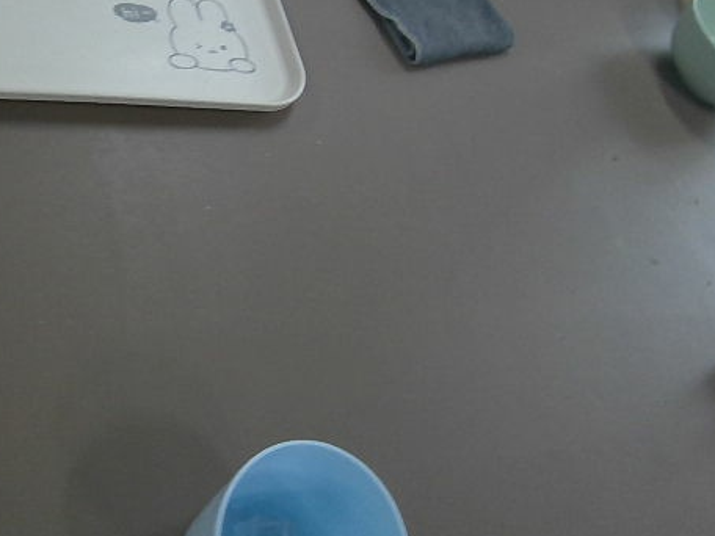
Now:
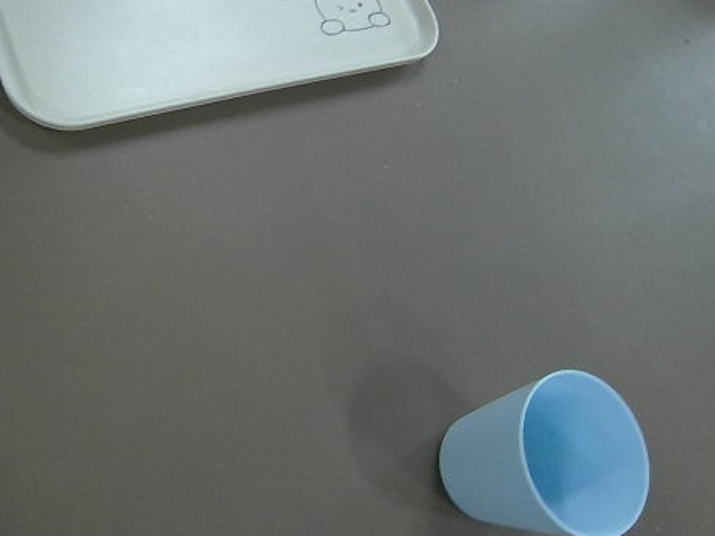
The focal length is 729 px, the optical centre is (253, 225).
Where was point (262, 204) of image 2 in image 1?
[28, 215]
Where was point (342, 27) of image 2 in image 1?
[195, 63]
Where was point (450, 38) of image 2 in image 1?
[325, 100]
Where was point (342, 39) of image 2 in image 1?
[191, 74]
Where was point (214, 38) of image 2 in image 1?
[33, 42]
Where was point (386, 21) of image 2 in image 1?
[250, 68]
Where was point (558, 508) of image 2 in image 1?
out of view
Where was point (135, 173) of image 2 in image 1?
out of view
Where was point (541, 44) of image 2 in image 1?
[435, 127]
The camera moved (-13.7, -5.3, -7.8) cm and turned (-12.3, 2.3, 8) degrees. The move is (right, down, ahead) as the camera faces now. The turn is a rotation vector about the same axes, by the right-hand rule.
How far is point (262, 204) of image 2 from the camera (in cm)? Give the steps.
Match in image 1: (28, 215)
Lens distortion: small
With the camera's turn undone = (28, 215) rotated by (12.3, -2.3, -8) degrees = (-20, 90)
Disparity in x = -20 - 262 = -282 px
Pixels from centre = -20 - 253 = -273 px
Depth = (focal length * move right - pixels from centre * move ahead) / disparity = (729 * (-13.7) - (-273) * (-7.8)) / (-282) = (-9987.3 - 2129.4) / (-282) = -12116.7 / (-282) = 43.0 cm
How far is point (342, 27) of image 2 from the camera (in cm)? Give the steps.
Match in image 1: (195, 63)
Lens distortion: small
With the camera's turn undone = (195, 63) rotated by (12.3, -2.3, -8) degrees = (125, -100)
Disparity in x = 125 - 342 = -217 px
Pixels from centre = 125 - 253 = -128 px
Depth = (focal length * move right - pixels from centre * move ahead) / disparity = (729 * (-13.7) - (-128) * (-7.8)) / (-217) = (-9987.3 - 998.4) / (-217) = -10985.7 / (-217) = 50.6 cm
